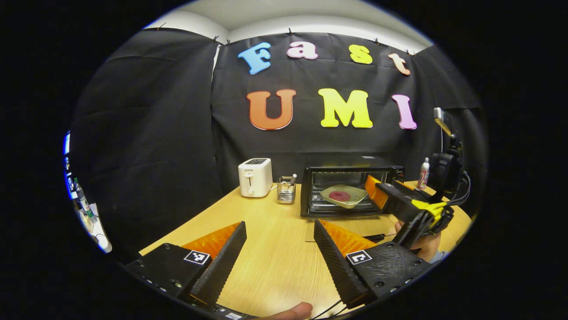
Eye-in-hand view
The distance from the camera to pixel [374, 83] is 700 mm.
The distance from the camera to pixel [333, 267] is 67 mm.
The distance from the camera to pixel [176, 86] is 496 mm.
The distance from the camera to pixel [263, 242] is 310 mm.
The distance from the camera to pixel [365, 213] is 376 mm.
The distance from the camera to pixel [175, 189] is 572 mm.
